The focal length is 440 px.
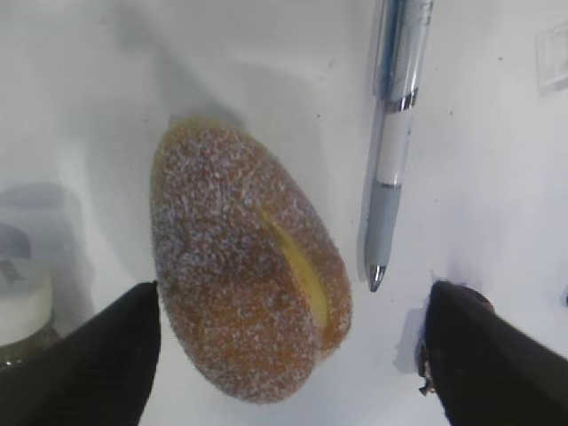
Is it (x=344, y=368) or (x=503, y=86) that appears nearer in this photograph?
(x=503, y=86)

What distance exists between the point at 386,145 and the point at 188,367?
134 millimetres

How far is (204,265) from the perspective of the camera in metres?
0.125

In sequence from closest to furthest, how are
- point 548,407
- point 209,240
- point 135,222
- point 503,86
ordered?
point 548,407, point 209,240, point 135,222, point 503,86

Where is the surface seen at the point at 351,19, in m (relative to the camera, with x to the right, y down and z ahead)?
(0.026, -0.069, 0.169)

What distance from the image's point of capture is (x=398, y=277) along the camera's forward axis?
0.718ft

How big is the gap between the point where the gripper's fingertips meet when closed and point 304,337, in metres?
0.023

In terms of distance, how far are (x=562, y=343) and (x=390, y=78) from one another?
21.5 cm

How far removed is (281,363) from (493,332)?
0.069 metres

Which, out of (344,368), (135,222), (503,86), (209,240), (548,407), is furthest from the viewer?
(344,368)

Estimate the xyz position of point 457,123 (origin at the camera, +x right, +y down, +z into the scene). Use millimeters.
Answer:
(78, -34, 198)

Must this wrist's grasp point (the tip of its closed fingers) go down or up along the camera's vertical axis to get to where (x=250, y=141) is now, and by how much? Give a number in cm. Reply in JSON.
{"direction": "up", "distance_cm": 5.0}

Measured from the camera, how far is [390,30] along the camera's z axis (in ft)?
0.564

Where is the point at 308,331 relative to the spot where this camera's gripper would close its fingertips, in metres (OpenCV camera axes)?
(0.005, 0.011, 0.019)

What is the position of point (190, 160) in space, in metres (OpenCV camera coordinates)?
(-0.029, -0.012, 0.133)

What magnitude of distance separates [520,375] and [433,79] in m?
0.140

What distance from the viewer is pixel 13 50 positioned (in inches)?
5.56

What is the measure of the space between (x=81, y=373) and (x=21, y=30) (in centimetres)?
11.5

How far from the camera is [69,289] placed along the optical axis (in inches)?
6.83

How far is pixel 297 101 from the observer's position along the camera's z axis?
17.4cm

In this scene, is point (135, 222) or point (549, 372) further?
point (135, 222)

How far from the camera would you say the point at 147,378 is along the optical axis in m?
0.110

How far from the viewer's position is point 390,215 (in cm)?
19.2

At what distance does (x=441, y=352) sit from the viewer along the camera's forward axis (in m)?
0.108

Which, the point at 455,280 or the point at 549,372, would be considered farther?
the point at 455,280

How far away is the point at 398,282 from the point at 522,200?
7.6cm

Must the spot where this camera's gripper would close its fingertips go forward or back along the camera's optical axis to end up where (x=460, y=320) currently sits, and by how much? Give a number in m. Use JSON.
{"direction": "back", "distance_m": 0.022}
